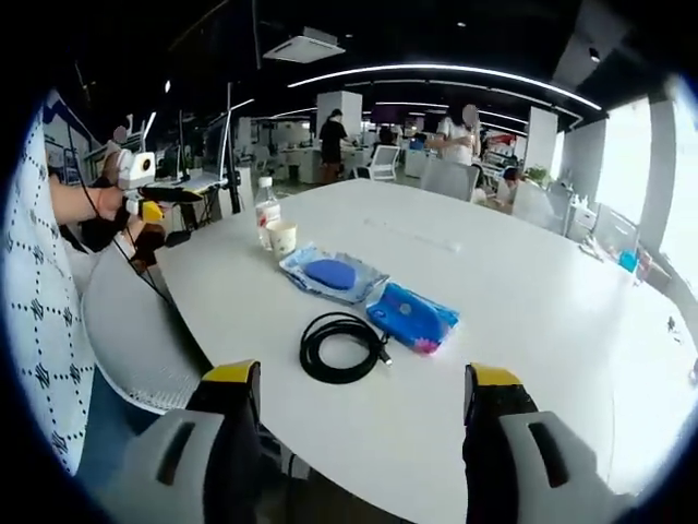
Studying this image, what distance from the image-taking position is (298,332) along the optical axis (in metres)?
0.334

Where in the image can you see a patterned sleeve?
(38,317)

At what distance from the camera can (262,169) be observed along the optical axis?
449.2cm

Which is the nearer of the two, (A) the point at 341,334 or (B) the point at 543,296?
(A) the point at 341,334

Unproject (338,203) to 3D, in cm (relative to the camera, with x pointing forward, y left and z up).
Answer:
(88.0, 8.5, 24.3)

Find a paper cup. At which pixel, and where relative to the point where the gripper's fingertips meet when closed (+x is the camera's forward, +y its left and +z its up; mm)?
(283, 237), offset (339, 175, 115)

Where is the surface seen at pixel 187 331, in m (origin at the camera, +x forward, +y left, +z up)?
(0.316, 0.312, -0.119)

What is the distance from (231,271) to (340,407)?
0.385m

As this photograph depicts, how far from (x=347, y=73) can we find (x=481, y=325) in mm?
5456

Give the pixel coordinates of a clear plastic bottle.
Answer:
[265,215]

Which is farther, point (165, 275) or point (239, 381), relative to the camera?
point (165, 275)

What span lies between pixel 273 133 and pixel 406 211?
18.113 ft

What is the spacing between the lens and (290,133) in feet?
16.247

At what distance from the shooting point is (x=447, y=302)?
405mm

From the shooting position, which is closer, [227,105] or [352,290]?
[352,290]

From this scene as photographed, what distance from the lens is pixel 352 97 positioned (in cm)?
454.0

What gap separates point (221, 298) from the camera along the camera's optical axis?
38.3 cm

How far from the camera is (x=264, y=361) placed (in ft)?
0.923

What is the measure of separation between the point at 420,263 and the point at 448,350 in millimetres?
247

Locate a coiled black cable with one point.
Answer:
(341,347)

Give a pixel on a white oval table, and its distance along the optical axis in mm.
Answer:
(545, 317), 358 mm

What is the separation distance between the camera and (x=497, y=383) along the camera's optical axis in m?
0.080
